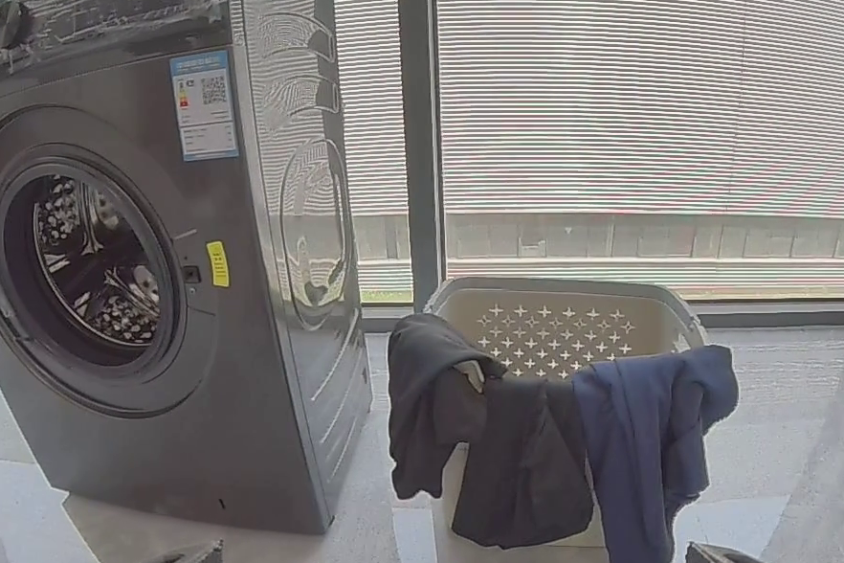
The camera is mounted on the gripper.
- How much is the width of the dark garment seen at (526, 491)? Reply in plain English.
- The dark garment seen at (526, 491): about 5.7 inches.
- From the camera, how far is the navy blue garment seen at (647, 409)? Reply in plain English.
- Roughly 20.6 inches from the viewpoint.
